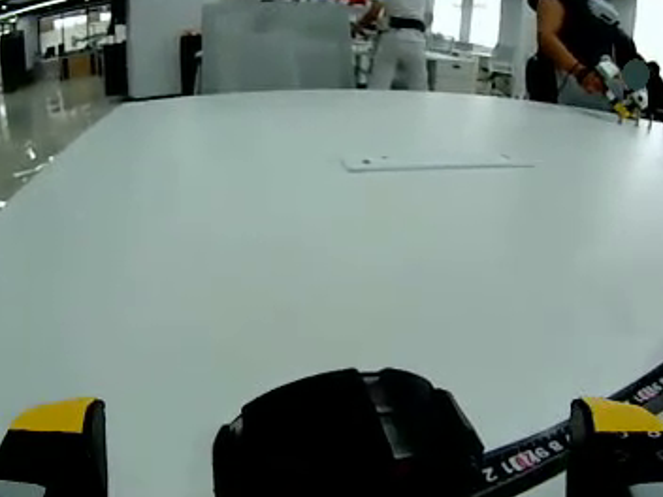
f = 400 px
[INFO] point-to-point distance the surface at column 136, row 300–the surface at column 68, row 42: 6082 millimeters
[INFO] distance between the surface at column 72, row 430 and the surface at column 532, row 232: 402 millimeters
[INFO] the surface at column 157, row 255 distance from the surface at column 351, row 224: 178 millimeters
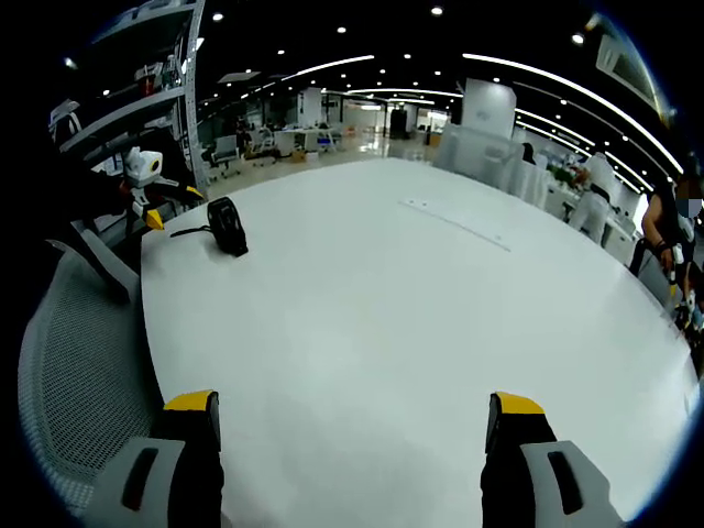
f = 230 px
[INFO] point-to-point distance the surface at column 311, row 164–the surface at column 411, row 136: 3133 millimeters
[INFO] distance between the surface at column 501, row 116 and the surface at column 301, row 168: 4100 millimeters
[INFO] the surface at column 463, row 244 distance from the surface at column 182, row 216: 712 millimeters
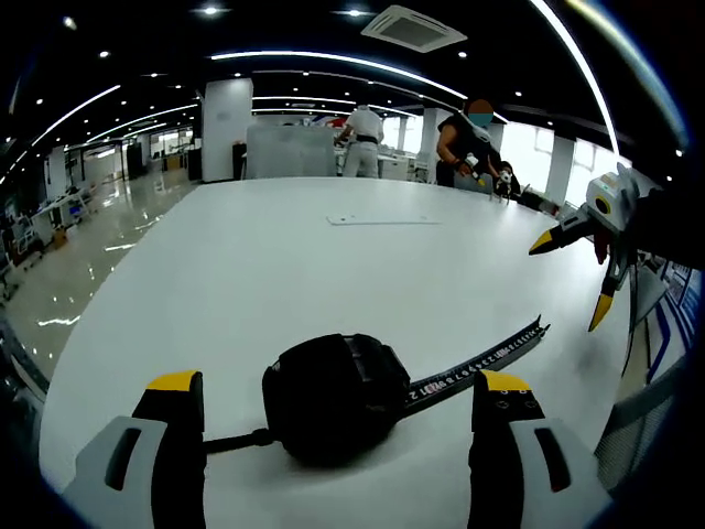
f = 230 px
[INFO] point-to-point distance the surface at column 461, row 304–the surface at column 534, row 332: 118 millimeters
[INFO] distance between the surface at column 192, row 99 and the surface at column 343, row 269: 5905 millimeters
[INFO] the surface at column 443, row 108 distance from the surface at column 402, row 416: 6801 millimeters
